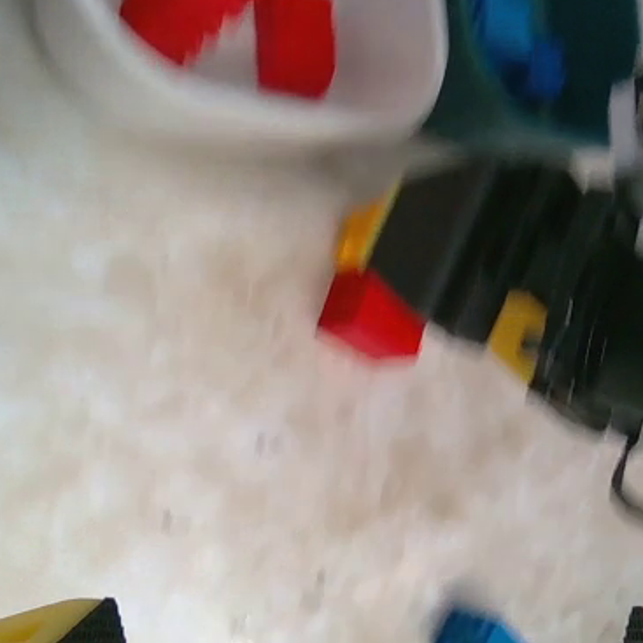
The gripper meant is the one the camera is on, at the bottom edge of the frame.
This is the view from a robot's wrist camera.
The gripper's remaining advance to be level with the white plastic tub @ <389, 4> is 288 mm.
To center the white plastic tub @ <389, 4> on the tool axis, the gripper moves 7 mm right and 91 mm up.
